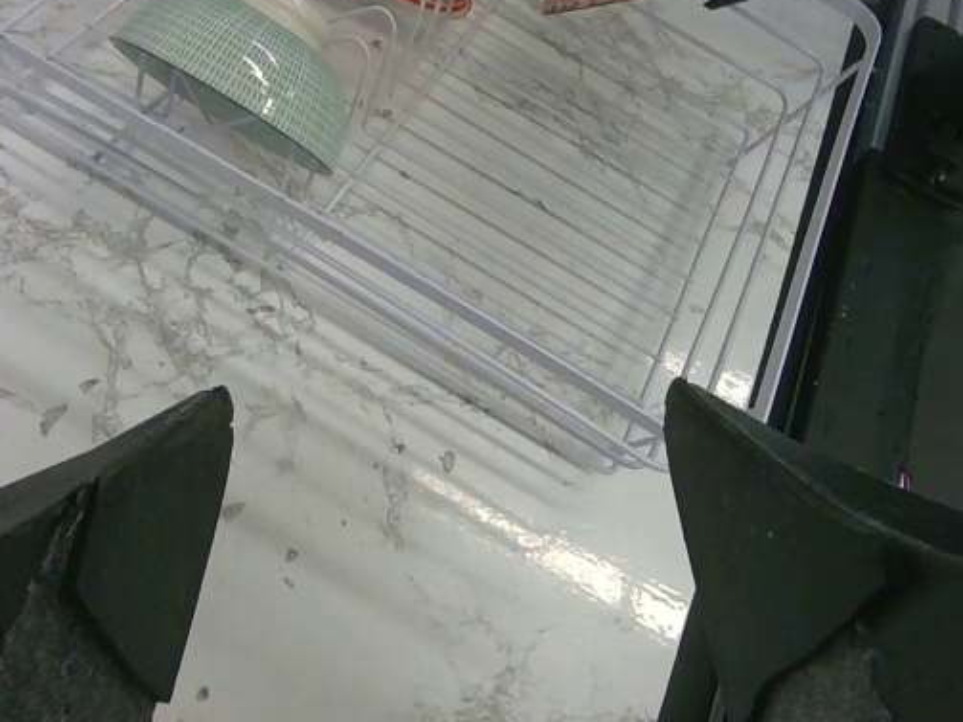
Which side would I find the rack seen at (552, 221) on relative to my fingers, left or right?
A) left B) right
B) right
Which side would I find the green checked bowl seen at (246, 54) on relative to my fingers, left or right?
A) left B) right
A) left
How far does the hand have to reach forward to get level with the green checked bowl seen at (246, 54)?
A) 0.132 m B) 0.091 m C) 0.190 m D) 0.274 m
C) 0.190 m
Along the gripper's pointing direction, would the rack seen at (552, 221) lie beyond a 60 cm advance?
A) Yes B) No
B) No
